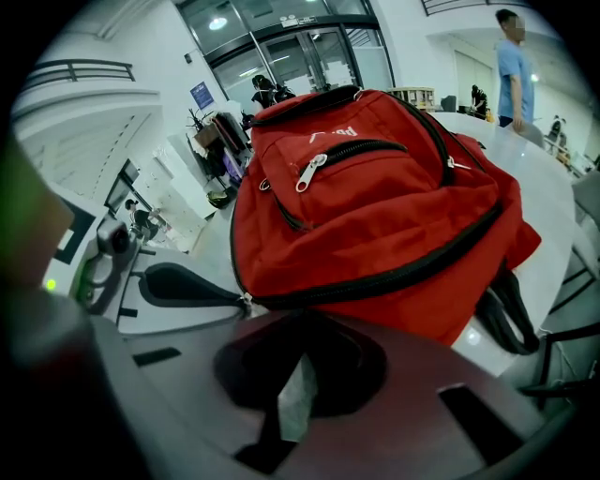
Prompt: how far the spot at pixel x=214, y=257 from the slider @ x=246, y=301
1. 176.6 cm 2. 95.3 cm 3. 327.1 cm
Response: 1

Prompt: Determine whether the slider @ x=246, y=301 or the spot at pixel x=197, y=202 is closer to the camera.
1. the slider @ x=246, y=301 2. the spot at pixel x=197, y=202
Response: 1

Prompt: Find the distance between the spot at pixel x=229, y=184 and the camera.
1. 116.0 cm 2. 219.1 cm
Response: 2

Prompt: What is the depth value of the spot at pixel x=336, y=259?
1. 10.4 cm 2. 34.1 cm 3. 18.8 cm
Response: 1

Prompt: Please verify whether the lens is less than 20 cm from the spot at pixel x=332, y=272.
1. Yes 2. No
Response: 1

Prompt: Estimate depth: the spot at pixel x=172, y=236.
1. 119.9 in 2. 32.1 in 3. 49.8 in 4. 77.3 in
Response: 4

